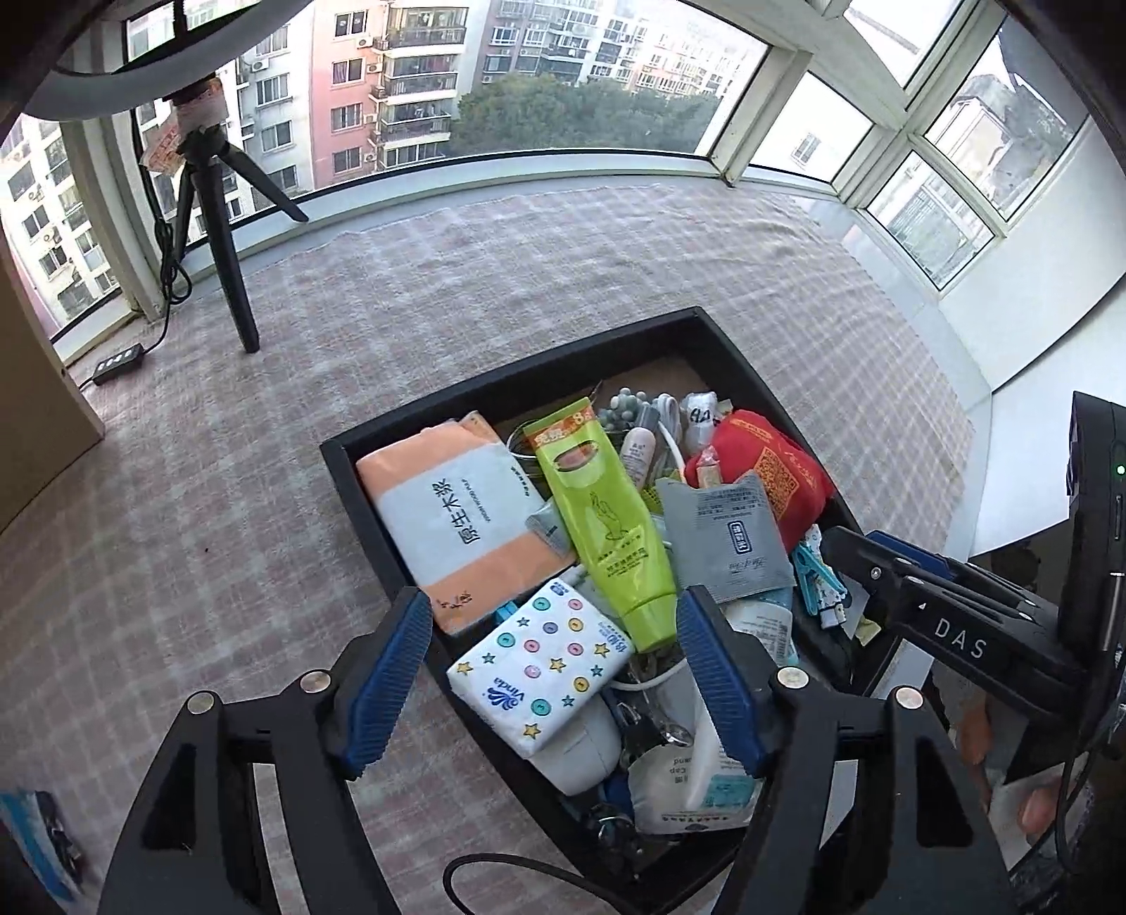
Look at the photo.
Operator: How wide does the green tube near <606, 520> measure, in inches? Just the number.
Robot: 1.7
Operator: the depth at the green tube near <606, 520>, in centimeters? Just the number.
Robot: 22.7
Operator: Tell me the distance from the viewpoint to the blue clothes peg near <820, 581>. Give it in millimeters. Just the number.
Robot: 260
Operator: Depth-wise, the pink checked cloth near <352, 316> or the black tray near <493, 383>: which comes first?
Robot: black tray
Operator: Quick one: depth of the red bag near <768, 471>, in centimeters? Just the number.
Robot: 25.2
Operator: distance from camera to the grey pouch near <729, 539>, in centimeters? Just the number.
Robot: 21.7
